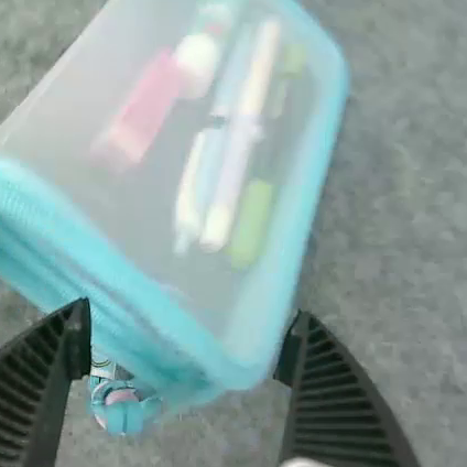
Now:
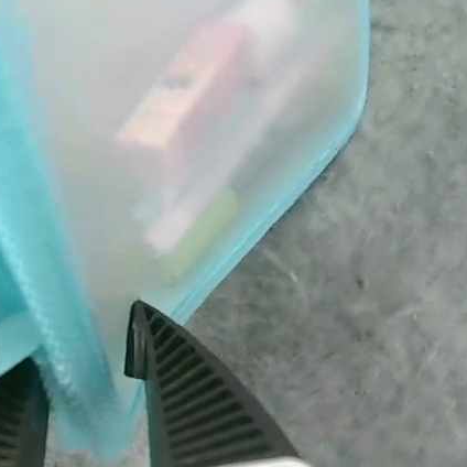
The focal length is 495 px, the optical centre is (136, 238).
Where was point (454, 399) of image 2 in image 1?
hidden
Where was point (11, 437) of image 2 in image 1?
on the gripper
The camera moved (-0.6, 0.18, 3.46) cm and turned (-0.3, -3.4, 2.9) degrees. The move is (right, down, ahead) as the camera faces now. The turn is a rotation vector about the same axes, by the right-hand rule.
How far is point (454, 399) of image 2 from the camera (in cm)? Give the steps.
In image 1: hidden, so can't triangulate
Depth ≈ 22.4 cm
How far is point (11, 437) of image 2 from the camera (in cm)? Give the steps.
In image 1: it moves with the camera, so can't triangulate
Depth ≈ 8.5 cm
